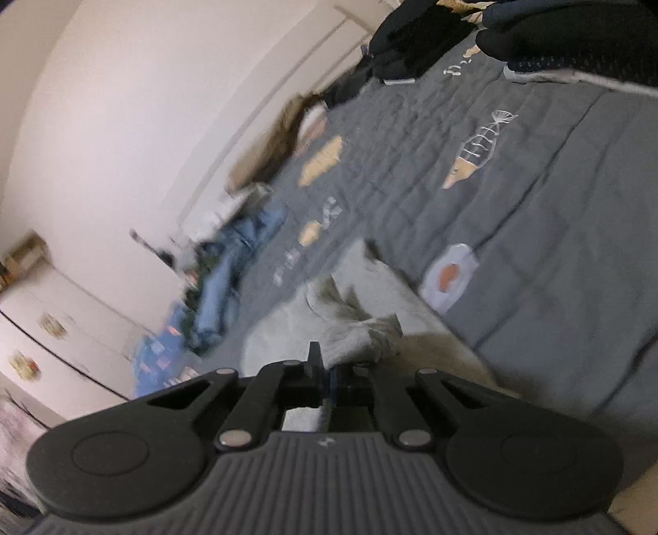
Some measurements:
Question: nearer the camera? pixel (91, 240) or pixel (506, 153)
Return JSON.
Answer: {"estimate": "pixel (506, 153)"}

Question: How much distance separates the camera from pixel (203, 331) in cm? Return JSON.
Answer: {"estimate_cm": 70.2}

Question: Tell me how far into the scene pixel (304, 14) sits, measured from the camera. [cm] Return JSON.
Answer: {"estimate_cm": 133.0}

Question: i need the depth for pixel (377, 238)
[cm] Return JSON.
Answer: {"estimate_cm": 40.2}

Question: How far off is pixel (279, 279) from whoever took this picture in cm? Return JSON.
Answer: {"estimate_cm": 60.9}

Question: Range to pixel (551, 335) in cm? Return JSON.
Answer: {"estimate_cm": 15.6}

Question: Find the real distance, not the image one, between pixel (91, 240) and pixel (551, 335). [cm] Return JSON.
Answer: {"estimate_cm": 267.2}

